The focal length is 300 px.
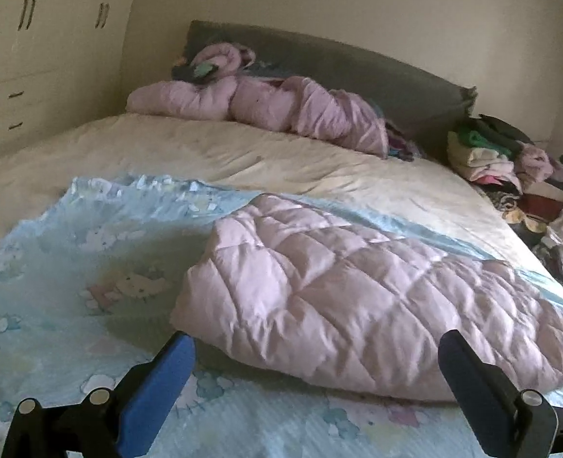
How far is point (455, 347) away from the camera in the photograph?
8.6 cm

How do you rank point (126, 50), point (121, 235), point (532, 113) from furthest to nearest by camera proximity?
1. point (126, 50)
2. point (532, 113)
3. point (121, 235)

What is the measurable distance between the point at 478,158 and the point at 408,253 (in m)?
1.571

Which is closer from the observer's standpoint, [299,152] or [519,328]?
[519,328]

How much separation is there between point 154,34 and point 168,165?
80.34 inches

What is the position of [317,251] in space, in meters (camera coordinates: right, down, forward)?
(0.038, 0.023, 0.312)

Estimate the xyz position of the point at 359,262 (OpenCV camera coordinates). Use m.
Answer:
(0.082, 0.034, 0.305)

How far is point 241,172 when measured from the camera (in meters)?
0.772

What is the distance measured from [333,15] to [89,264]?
87.23 inches

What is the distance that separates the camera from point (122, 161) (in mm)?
732

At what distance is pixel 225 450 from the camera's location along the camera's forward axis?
0.637ft

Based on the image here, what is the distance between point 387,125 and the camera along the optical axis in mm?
1448

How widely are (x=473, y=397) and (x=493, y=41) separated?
2.701 meters

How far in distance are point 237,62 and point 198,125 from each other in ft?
1.665

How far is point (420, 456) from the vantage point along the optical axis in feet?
0.668

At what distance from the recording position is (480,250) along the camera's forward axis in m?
0.638

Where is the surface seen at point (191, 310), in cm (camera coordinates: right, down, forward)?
(-7.2, 6.3, 22.2)

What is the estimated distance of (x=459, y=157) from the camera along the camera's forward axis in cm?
161.8

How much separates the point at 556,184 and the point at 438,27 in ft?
4.655

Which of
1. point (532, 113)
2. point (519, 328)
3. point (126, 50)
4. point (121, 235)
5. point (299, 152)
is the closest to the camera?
point (519, 328)

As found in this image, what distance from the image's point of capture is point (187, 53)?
1.452 m

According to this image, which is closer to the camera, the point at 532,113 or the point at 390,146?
the point at 390,146

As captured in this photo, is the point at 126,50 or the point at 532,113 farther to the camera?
the point at 126,50
